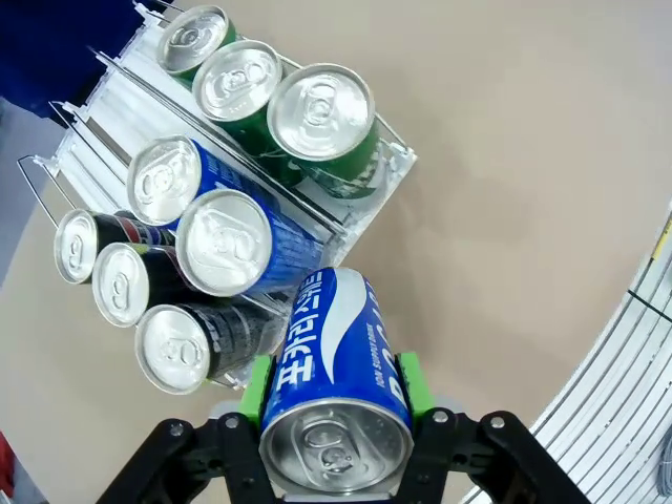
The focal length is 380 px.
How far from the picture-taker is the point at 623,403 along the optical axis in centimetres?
37.1

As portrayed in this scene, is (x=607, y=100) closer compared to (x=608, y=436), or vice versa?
(x=607, y=100)

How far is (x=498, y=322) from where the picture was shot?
28.7 centimetres

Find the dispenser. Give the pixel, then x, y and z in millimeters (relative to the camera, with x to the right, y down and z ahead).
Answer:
[348,226], at (8, -23, 306)

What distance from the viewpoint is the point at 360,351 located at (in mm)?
124

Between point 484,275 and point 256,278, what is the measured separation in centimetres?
19.6

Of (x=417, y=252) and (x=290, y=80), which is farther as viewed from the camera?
(x=417, y=252)

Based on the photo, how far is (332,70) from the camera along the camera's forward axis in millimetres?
175

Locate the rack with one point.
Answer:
(364,203)

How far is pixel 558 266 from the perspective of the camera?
0.921 feet

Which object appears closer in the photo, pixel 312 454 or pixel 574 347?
pixel 312 454

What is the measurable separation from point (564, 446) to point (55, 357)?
25.87 inches

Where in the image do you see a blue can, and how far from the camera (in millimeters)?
(334, 394), 100 millimeters

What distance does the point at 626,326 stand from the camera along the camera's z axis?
380 mm

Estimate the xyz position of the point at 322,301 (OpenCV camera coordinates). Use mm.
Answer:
(-6, 20, 161)

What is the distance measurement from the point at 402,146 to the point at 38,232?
18.05 inches

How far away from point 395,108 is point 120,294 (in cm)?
26.2

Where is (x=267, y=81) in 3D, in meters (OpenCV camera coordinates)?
(-0.037, -0.091, 0.183)

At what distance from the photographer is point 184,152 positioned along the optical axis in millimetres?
188

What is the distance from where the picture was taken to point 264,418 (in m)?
0.107
